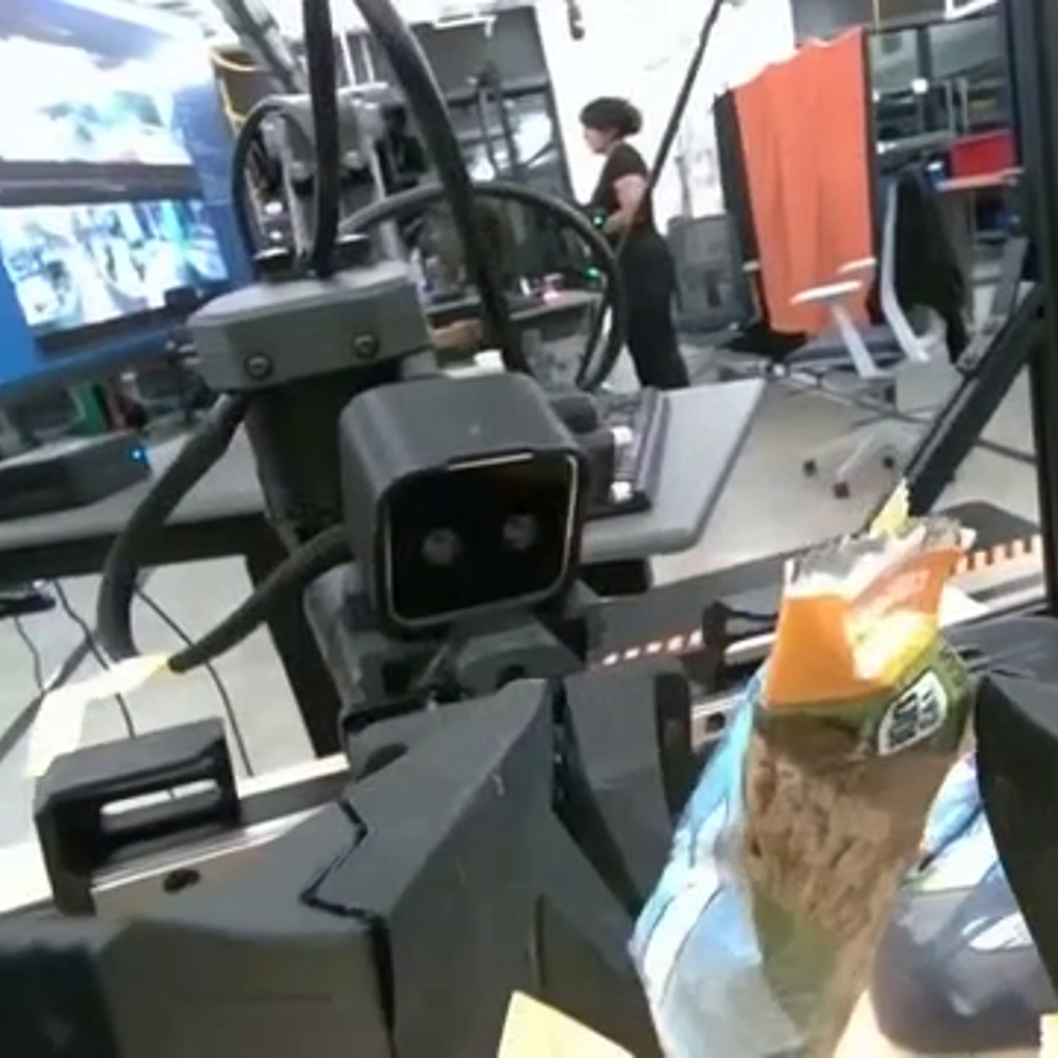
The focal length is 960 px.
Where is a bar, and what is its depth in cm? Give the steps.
Pixel: (824, 771)
Edge pixels: (718, 751), (929, 840)
Size in pixels = sqrt((929 - 718)^2 + (840 - 751)^2) = 229 px
Actual size: about 2.6 cm
Depth = focal length * actual size / size in pixels = 960 * 2.6 / 229 = 10.9 cm
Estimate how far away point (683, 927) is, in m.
0.12
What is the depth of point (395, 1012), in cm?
6.3
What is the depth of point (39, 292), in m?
0.94
